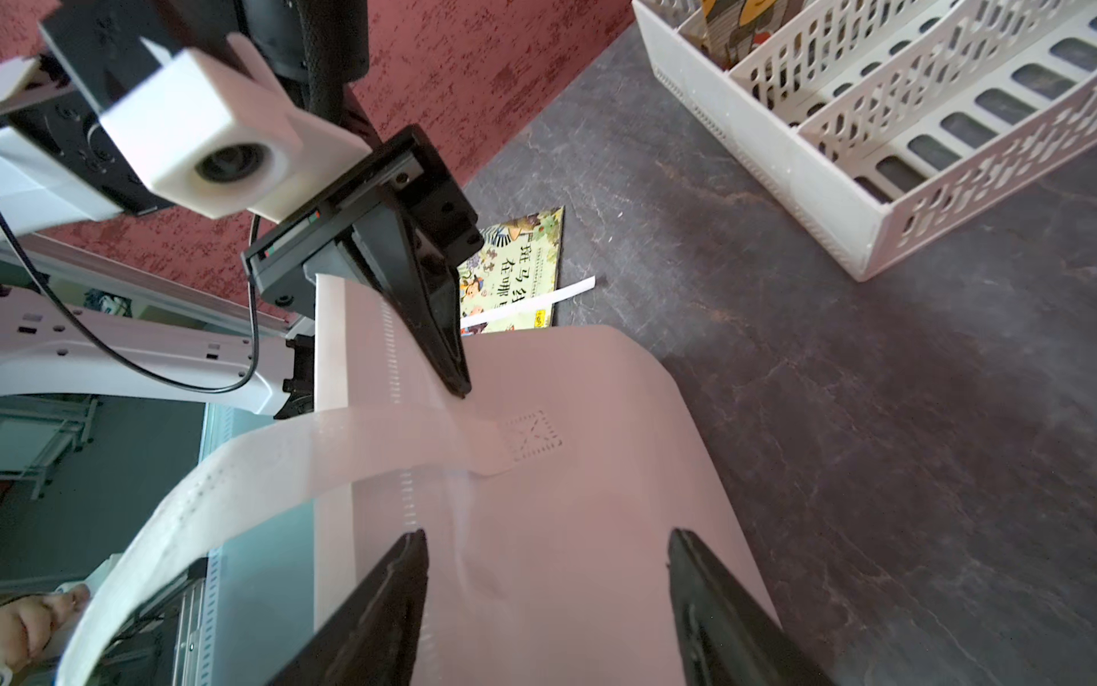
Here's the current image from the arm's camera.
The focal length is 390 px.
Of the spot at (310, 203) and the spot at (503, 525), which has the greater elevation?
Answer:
the spot at (310, 203)
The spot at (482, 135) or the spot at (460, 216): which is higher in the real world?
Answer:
the spot at (460, 216)
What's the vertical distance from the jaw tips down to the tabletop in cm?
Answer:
25.5 cm
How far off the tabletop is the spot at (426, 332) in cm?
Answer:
24.4 cm
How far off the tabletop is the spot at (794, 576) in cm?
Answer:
0.0 cm
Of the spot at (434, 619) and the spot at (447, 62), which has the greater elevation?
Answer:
the spot at (434, 619)
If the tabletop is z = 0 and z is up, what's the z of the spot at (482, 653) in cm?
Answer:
24.4 cm
